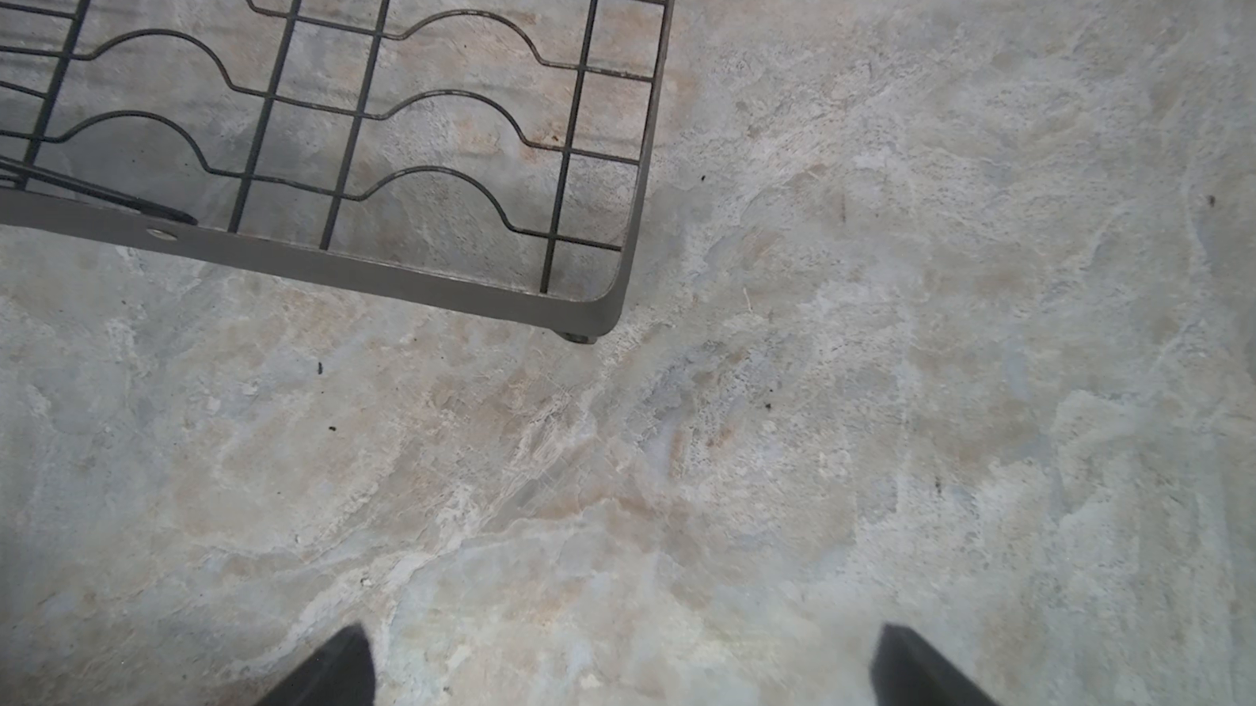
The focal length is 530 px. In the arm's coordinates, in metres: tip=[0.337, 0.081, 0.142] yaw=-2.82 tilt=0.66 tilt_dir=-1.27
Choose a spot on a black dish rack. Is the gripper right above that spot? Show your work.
Black dish rack: at (82, 92)
Going straight down, the gripper lands at: (614, 546)
Error right in the picture: about -0.242 m
Error up in the picture: about 0.189 m
Picture right, in the arm's axes = (cos(yaw), sin(yaw)) = (cos(-2.82), sin(-2.82)) = (-0.949, -0.316)
Picture up, in the arm's axes = (-sin(yaw), cos(yaw)) = (0.316, -0.949)
Move = error right * picture right + error up * picture up = -0.242 * (-0.949, -0.316) + 0.189 * (0.316, -0.949) = (0.289, -0.103) m
New position = tip + move = (0.337, 0.081) + (0.289, -0.103) = (0.626, -0.022) m
Length of the move = sqrt(0.289^2 + (-0.103)^2) = 0.307 m
Lined up (within 0.02 m)? 0.307 >= 0.02, so no
